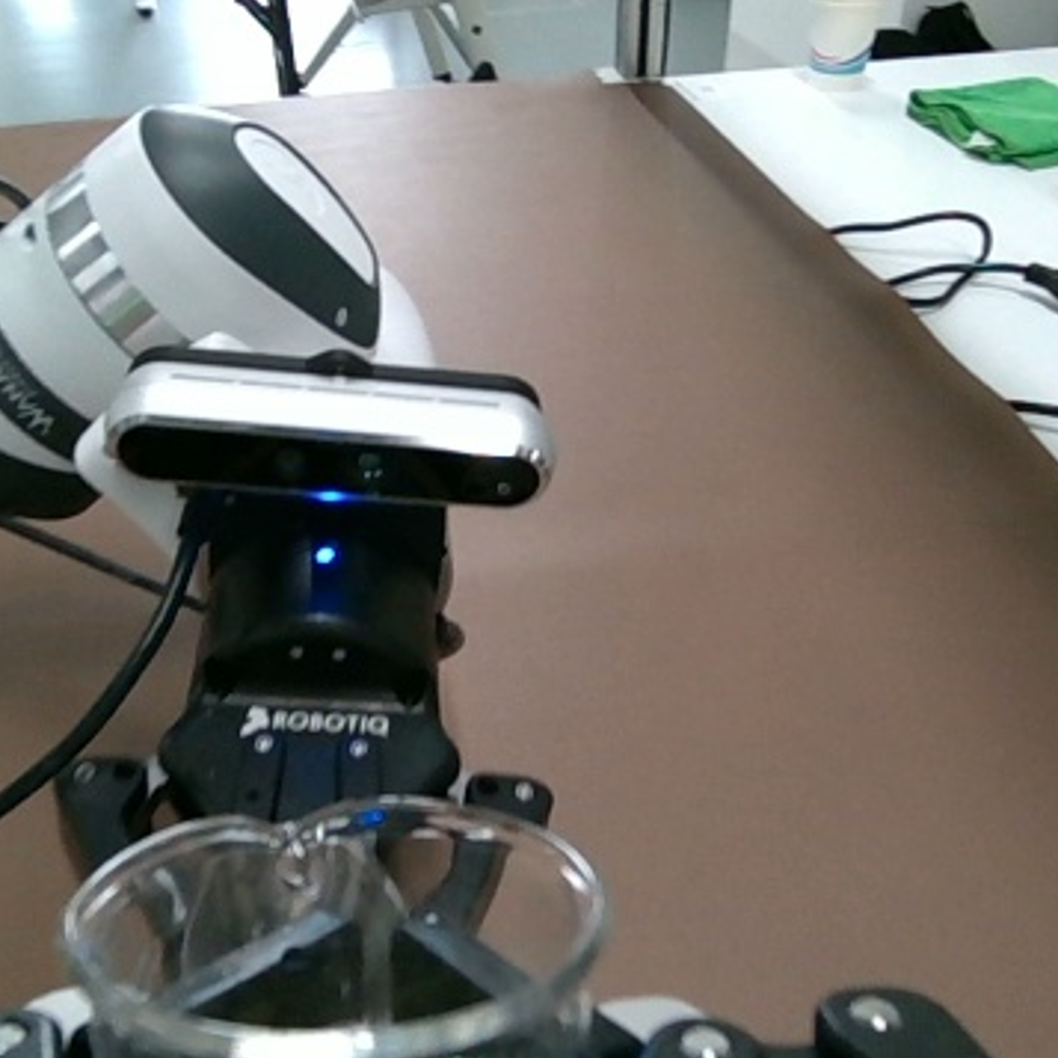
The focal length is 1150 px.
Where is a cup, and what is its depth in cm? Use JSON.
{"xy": [336, 997], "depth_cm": 12.8}
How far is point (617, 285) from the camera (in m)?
0.772
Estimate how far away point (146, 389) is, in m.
0.243
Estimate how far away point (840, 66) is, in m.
1.119
